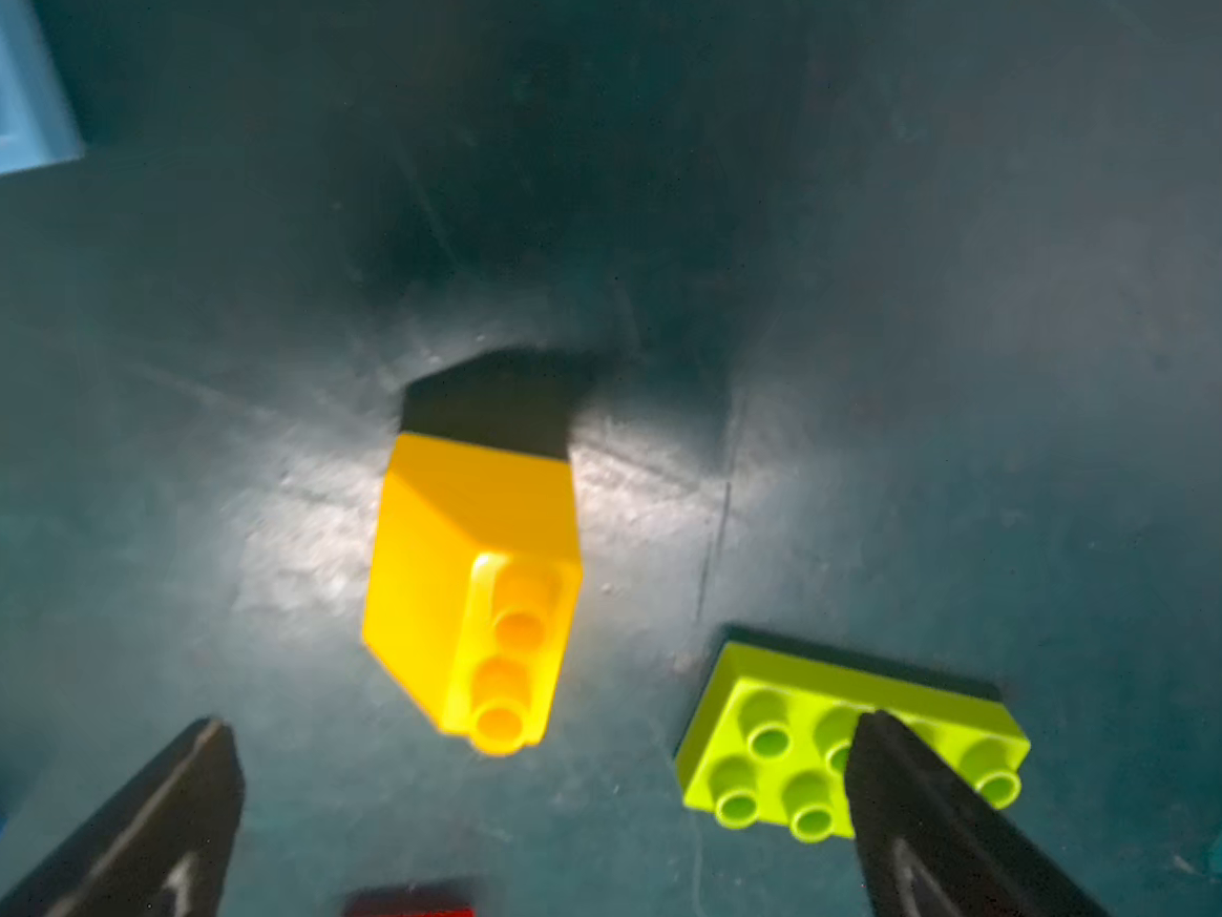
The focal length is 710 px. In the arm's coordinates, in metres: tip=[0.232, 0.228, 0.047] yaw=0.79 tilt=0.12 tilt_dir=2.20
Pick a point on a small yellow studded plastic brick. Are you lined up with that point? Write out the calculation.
Small yellow studded plastic brick: pixel (476, 596)
Where the gripper would land: (524, 725)
Error right in the picture ≈ -0.007 m
Error up in the picture ≈ 0.020 m
Picture right, in the arm's axes = (cos(yaw), sin(yaw)) = (cos(0.79), sin(0.79)) = (0.704, 0.710)
Picture up, in the arm's axes = (-sin(yaw), cos(yaw)) = (-0.710, 0.704)
Move = error right × picture right + error up × picture up = -0.007 × (0.704, 0.710) + 0.020 × (-0.710, 0.704) = (-0.019, 0.009) m
Goal = tip + move = (0.232, 0.228) + (-0.019, 0.009) = (0.213, 0.237) m
Distance to move = √((-0.019)² + 0.009²) = 0.021 m
Lined up (within 0.02 m)? 0.021 ≥ 0.02, so no
